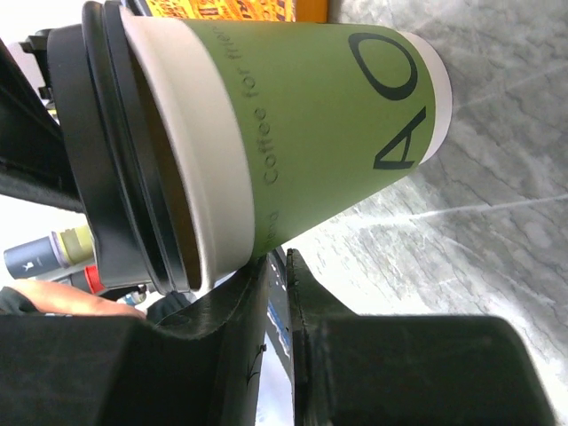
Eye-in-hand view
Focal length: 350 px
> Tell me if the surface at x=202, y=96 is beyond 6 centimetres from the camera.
yes
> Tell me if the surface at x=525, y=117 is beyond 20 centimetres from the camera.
no
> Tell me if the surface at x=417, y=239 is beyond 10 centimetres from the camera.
yes
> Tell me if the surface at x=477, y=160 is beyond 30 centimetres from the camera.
no
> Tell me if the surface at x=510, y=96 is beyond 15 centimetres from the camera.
no
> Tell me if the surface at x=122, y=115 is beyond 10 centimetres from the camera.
no
